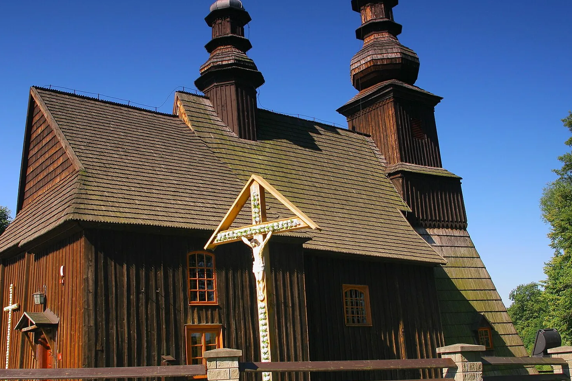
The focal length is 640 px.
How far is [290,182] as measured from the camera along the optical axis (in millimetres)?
19393

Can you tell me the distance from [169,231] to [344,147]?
34.3ft

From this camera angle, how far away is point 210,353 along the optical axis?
7.47 m

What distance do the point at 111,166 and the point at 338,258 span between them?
662cm

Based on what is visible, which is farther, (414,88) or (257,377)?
(414,88)

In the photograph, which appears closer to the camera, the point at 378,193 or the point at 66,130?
the point at 66,130

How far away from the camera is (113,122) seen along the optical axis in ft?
56.9

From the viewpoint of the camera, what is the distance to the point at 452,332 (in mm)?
20408

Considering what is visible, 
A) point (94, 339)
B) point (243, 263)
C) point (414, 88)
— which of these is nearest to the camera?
point (94, 339)

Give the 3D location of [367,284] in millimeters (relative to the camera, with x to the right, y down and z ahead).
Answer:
(2313, 2668, 18251)

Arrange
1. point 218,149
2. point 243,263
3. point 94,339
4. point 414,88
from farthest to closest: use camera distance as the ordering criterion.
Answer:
point 414,88 > point 218,149 > point 243,263 > point 94,339

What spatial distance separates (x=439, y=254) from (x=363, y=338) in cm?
466

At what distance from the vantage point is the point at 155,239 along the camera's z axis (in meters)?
14.3

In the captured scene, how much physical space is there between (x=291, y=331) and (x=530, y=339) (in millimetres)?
53839

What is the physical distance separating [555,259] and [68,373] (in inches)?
1422

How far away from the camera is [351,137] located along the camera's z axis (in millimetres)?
24286

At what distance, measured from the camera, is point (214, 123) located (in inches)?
785

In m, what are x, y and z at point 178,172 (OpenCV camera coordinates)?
(-2.81, -0.47, 16.60)

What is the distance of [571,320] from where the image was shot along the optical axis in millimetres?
35277

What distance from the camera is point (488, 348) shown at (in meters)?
20.8

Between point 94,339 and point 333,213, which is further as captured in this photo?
point 333,213

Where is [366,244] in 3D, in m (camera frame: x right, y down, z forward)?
(2.31, 1.55, 18.38)

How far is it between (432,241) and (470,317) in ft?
9.52
